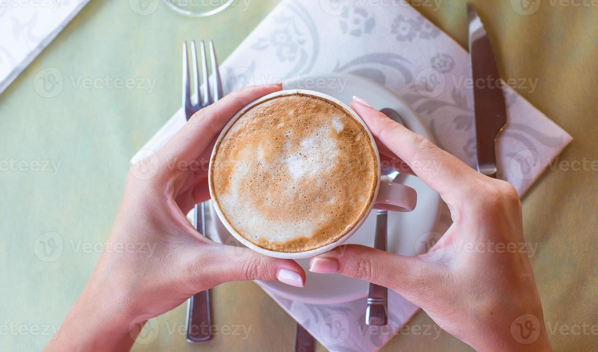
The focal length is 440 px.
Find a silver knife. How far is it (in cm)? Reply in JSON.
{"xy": [485, 95], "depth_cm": 31.0}
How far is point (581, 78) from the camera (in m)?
0.323
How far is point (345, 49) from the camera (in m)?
0.321
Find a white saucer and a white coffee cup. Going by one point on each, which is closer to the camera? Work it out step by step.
White saucer: pixel (397, 222), depth: about 29.0 cm
White coffee cup: pixel (380, 197), depth: about 23.8 cm
Comparison: 23.8 < 29.0
Closer: white coffee cup
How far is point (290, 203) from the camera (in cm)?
23.3
